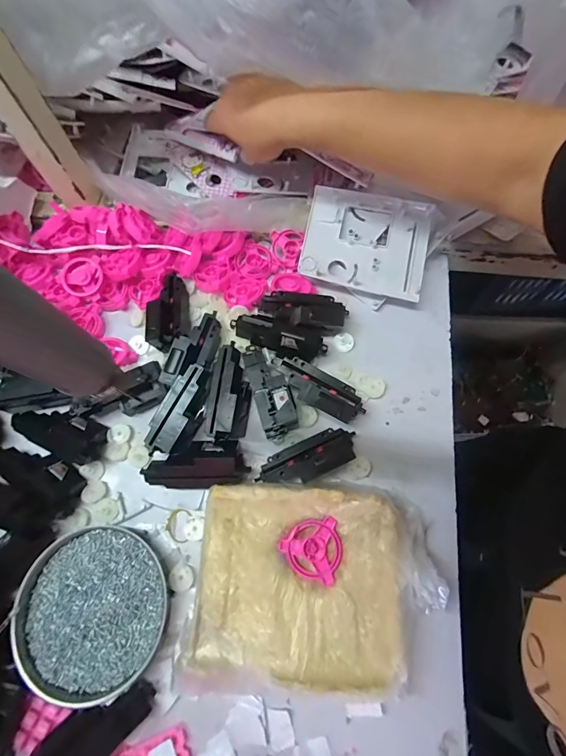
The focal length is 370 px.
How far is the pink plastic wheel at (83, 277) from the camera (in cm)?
44.4
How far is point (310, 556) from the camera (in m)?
0.336
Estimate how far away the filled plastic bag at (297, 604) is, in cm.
32.9
